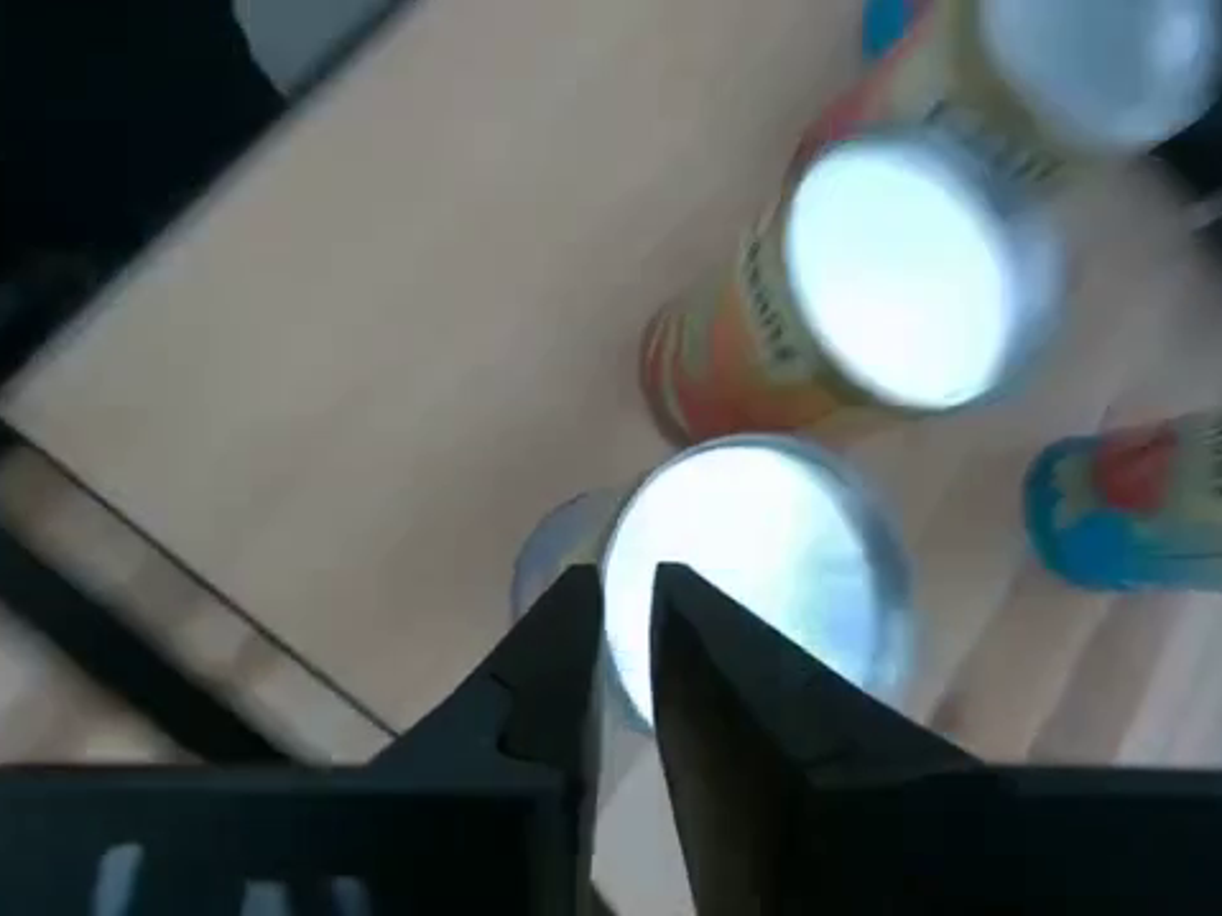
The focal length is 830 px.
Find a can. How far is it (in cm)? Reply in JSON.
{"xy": [1195, 503], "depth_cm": 27.1}
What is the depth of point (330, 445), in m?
0.229
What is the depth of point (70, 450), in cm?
21.7
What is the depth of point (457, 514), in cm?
23.4
